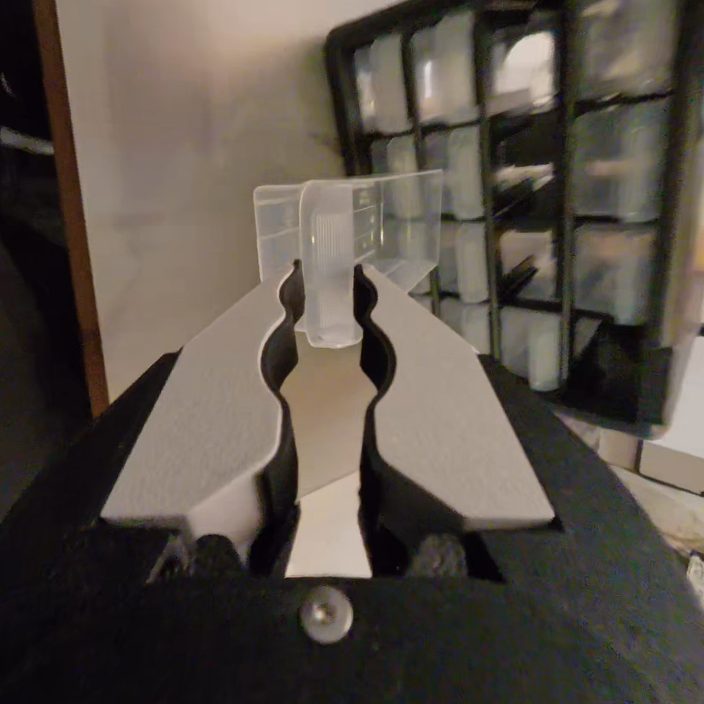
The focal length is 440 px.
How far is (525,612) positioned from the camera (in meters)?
0.054

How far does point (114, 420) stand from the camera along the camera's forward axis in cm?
7.7

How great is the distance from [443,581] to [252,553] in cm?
27.5

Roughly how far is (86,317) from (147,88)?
0.401ft

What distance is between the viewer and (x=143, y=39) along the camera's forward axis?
0.662 feet

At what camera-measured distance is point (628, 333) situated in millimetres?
266

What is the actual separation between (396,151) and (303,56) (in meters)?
0.089

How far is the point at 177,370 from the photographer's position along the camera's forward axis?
8.8 cm

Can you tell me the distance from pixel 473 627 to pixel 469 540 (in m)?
0.015

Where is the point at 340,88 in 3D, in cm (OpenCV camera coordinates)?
(-0.8, -18.3, 28.5)

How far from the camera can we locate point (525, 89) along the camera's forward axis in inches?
9.25

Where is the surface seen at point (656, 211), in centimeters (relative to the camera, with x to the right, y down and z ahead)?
(14.9, -7.1, 21.9)

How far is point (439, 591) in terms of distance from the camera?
0.055 meters

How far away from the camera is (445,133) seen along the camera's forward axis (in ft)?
0.883

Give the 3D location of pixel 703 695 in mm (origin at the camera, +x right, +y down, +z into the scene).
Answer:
(37, 36, 53)

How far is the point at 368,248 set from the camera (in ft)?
0.656
